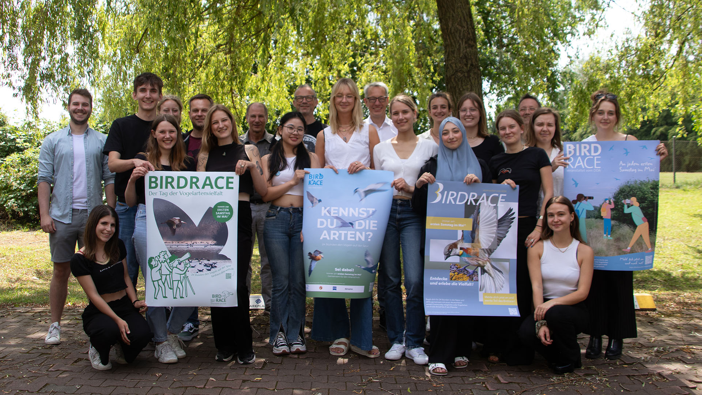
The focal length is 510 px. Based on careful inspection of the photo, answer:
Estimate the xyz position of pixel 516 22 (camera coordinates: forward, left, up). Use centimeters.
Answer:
(1096, -356, 378)

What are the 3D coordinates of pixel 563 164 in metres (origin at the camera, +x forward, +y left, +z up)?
(4.25, -1.78, 0.28)

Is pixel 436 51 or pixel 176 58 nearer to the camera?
pixel 176 58

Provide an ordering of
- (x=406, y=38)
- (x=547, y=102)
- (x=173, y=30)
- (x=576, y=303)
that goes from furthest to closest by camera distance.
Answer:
(x=547, y=102), (x=406, y=38), (x=173, y=30), (x=576, y=303)

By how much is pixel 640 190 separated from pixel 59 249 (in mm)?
5138

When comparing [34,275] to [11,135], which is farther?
[11,135]

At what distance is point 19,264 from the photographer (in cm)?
900

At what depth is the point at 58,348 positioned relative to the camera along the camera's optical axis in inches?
179

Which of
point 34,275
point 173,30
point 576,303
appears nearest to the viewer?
point 576,303

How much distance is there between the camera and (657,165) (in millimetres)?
4301

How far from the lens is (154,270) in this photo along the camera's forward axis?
416 cm

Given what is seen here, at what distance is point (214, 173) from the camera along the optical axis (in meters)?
4.15

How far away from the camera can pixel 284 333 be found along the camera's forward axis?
14.4ft

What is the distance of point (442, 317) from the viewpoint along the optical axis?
13.3 ft

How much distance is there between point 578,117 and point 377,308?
808 centimetres

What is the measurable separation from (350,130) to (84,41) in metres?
4.62

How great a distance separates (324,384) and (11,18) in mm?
6634

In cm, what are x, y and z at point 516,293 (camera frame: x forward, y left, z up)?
(417, -136, -79)

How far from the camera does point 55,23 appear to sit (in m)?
7.03

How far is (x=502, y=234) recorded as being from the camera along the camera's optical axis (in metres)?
4.15

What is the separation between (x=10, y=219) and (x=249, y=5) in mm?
10392

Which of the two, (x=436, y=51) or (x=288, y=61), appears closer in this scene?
(x=288, y=61)

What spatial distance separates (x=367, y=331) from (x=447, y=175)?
4.83 feet
